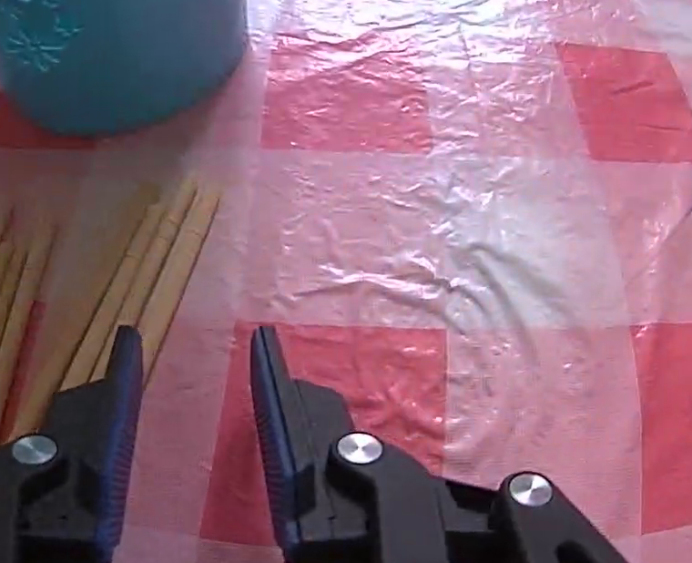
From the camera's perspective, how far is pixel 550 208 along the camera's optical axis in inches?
6.41

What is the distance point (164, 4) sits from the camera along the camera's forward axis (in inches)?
5.32

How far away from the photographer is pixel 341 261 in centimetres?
15.4

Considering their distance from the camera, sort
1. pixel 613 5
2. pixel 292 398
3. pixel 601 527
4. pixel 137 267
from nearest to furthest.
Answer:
pixel 292 398
pixel 601 527
pixel 137 267
pixel 613 5

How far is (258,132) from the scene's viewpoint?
0.173m

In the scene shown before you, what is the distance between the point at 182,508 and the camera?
12.2cm

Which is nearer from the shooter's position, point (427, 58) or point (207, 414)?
point (207, 414)

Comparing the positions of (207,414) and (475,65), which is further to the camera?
(475,65)

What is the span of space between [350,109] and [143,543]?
5.59 inches

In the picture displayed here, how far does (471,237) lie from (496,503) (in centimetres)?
9.3

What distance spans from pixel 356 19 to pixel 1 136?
0.142 m

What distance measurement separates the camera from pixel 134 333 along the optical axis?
11.5 centimetres

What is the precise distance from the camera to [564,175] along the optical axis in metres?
0.168

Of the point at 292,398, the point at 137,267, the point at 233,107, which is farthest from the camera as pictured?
the point at 233,107

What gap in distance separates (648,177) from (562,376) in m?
0.078

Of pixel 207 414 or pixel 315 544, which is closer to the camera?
pixel 315 544

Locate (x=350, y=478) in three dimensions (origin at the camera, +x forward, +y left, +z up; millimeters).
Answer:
(80, -2, -29)

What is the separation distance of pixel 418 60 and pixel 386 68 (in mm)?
13

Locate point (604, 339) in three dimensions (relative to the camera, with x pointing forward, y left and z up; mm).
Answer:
(144, -73, -18)

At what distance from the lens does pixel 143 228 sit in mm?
156

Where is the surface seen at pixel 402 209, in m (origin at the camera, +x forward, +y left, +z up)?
(0.162, -0.017, 0.020)

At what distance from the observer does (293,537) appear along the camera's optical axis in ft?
0.235

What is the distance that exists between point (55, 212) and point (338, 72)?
0.107m
